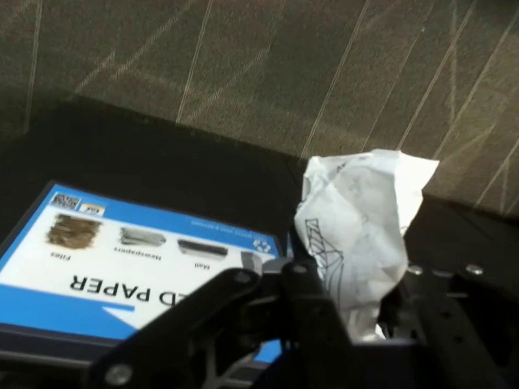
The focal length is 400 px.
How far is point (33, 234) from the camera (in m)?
0.374
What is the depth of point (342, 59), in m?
0.858
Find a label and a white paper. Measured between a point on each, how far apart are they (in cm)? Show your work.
Label: at (106, 258), depth ≈ 37.8 cm
White paper: at (363, 187), depth ≈ 13.7 cm
Difference across the image ≈ 18.5 cm
Depth difference = 37.8 − 13.7 = 24.1 cm
Total distance = √(difference across the image² + depth difference²) = √(18.5² + 24.1²) = 30.4 cm
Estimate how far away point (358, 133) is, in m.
0.940
